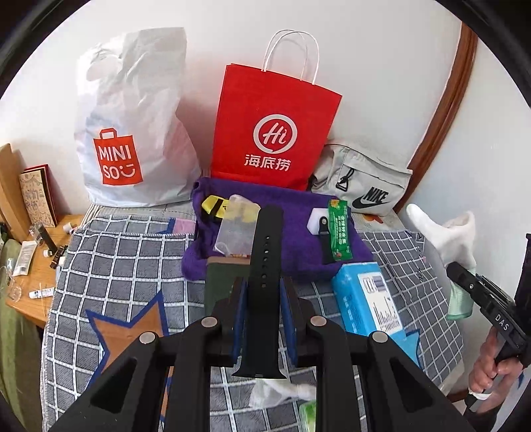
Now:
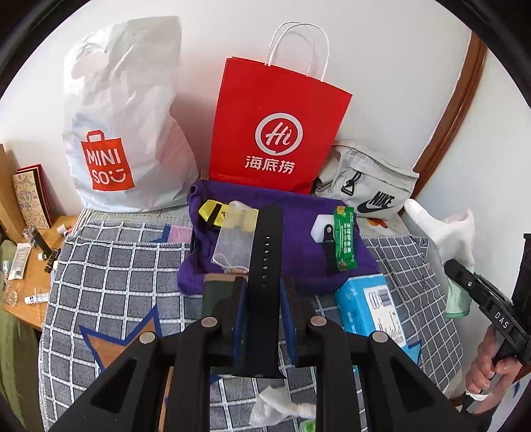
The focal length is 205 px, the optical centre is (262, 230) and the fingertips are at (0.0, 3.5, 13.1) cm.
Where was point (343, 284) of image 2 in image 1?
[338, 271]
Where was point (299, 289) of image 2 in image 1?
[297, 279]
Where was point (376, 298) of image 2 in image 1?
[371, 283]
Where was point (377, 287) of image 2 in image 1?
[371, 273]
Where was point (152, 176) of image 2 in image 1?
[159, 171]
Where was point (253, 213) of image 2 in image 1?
[252, 206]
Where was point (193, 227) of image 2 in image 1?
[197, 218]
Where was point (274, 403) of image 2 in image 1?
[274, 383]
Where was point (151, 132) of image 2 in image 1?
[159, 130]
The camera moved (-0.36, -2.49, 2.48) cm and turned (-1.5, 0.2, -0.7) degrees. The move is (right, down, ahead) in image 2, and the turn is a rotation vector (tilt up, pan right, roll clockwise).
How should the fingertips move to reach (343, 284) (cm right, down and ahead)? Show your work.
Same point in image 1: (338, 271)
Lens distortion: too large to triangulate
Depth ≈ 30.5 cm
Right of the camera ≈ 13.2 cm
Down from the camera ≈ 8.7 cm
From the fingertips = (right, down, depth) - fingertips = (13.2, 8.7, 30.5) - (0.0, 3.5, 13.1) = (13.2, 5.2, 17.4) cm
Is that point where the fingertips would close? no
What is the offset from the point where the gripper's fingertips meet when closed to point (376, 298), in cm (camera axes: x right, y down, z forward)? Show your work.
Same point in image 1: (371, 283)
Lens distortion: too large to triangulate
Depth ≈ 27.6 cm
Right of the camera ≈ 18.3 cm
Down from the camera ≈ 10.7 cm
From the fingertips = (right, down, depth) - fingertips = (18.3, 10.7, 27.6) - (0.0, 3.5, 13.1) = (18.3, 7.2, 14.5) cm
Is that point where the fingertips would close? no
